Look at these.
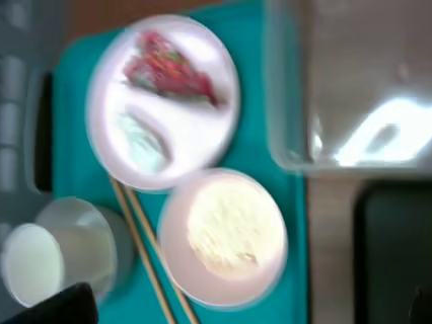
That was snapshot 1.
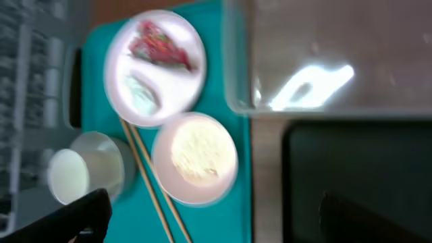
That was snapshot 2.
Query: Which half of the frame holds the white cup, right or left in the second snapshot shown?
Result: left
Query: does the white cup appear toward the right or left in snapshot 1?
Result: left
